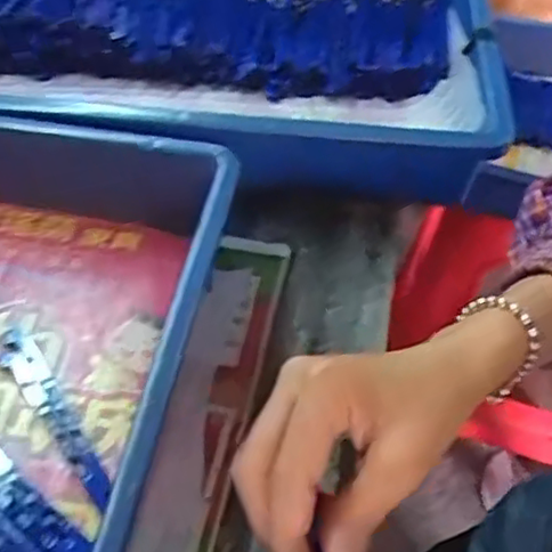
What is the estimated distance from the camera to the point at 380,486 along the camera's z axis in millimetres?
296

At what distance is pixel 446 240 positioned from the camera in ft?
2.747

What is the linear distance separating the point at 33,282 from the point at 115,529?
206 mm

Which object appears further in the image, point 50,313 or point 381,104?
point 381,104

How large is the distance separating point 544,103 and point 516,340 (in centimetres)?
60.3

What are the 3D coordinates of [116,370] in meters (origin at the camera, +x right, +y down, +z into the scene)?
(-0.094, 0.055, 0.437)

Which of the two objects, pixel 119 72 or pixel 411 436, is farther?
pixel 119 72

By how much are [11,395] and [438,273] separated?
0.541m

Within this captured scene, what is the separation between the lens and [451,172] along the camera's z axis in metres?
0.502

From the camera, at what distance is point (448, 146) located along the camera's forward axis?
479 millimetres

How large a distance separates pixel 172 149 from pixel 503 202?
15.13 inches

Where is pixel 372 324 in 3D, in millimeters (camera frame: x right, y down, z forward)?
(62, 31, 475)

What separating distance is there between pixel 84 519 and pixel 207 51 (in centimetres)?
38.3

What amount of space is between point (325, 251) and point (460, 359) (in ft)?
0.664

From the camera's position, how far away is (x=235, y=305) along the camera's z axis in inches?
18.80

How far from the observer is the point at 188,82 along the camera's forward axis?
0.607 metres

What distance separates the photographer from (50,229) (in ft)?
1.640

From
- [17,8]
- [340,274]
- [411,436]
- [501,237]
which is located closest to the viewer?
[411,436]

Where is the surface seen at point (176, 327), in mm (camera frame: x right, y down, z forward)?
(-52, 27, 384)

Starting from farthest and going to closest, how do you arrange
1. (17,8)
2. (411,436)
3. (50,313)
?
(17,8) → (50,313) → (411,436)

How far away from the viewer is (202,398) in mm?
435

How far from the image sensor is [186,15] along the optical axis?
0.652 metres

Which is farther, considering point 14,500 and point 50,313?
point 50,313
